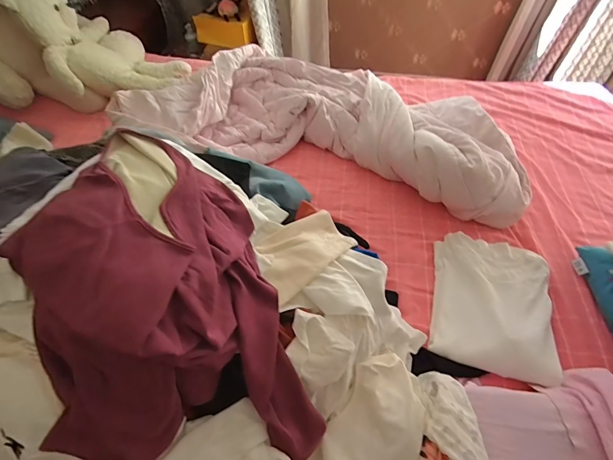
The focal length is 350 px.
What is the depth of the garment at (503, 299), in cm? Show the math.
Opposite edges: (502, 242), (502, 377)
True size ≈ 29.8 cm
Apparent size = 377 - 242 = 135 px
Depth = focal length * true size / apparent size = 350 * 29.8 / 135 = 77.3 cm
